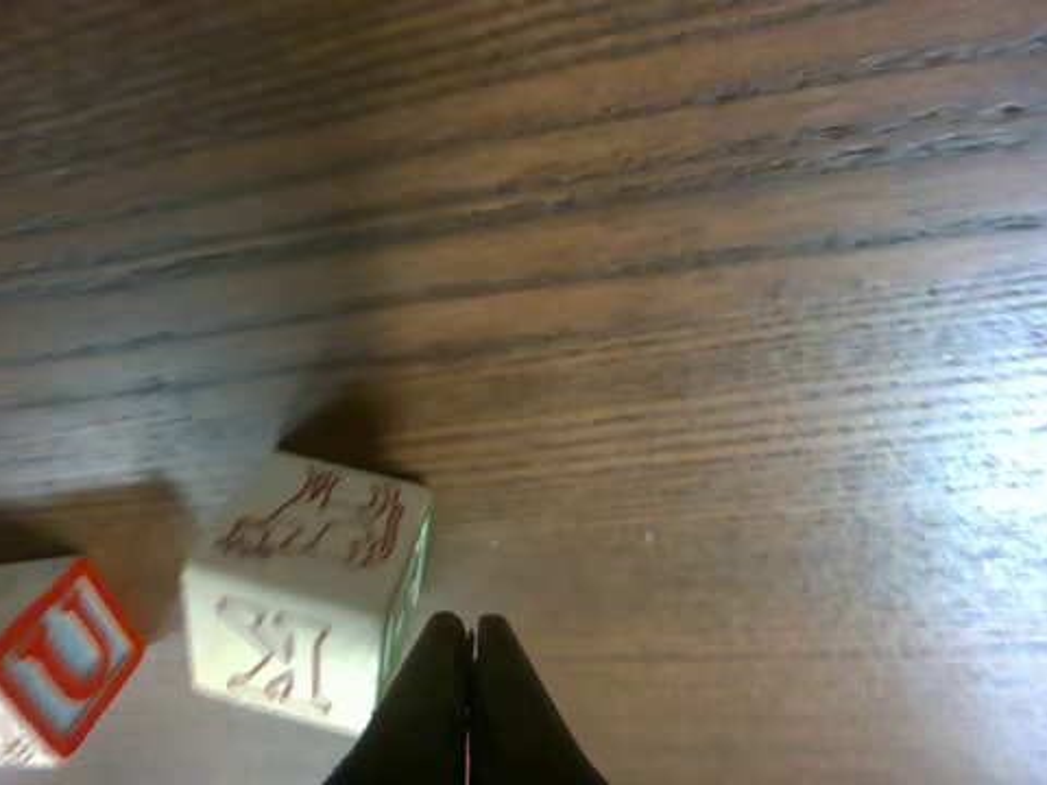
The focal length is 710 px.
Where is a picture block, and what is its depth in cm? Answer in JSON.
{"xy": [304, 570], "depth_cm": 10.3}
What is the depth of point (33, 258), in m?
0.115
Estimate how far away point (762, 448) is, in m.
0.106
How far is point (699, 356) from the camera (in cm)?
10.1
